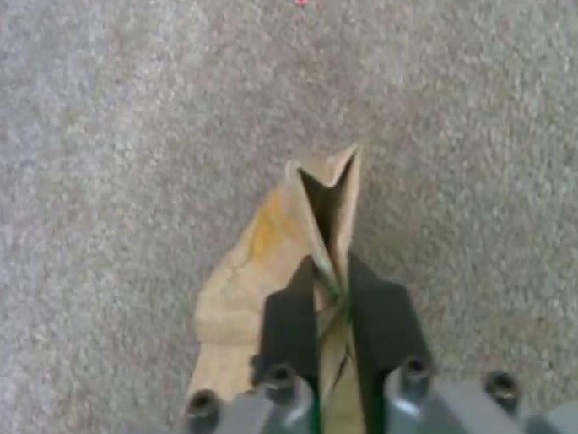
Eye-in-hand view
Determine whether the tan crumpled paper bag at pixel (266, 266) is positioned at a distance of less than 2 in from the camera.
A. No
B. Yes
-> A.
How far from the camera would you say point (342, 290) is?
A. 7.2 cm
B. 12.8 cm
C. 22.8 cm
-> B.
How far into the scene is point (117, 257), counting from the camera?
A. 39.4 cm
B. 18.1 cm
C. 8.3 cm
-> B.
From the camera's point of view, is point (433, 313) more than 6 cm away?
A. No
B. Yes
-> B.
